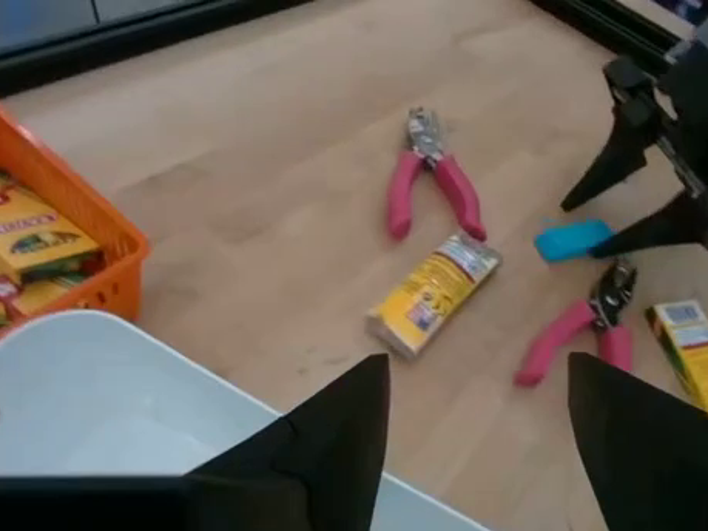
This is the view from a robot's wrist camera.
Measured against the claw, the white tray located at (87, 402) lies left.
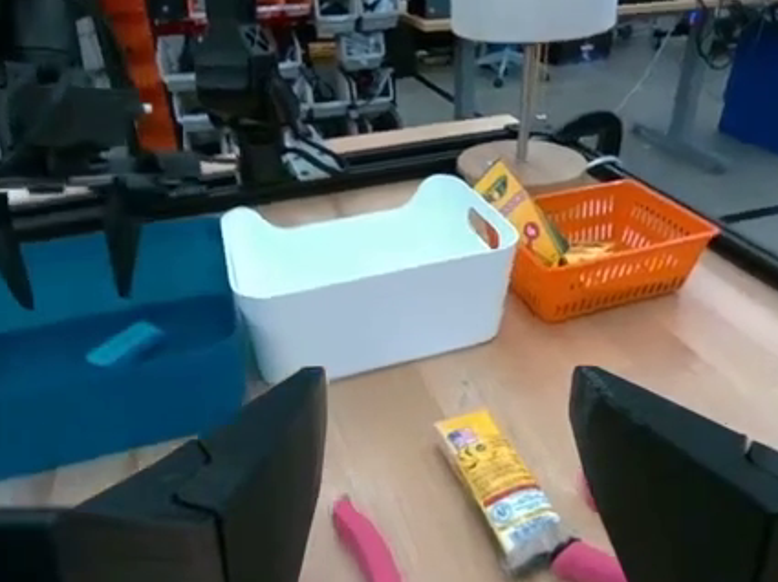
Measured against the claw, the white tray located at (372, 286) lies left.
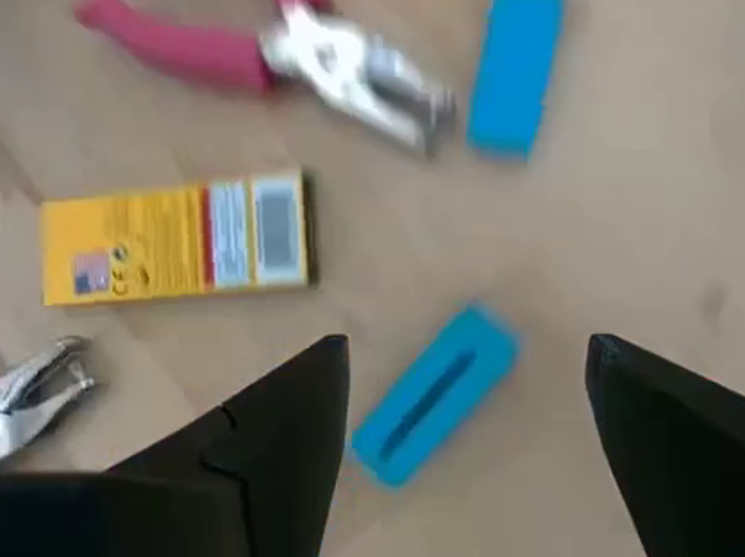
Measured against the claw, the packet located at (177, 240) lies left.
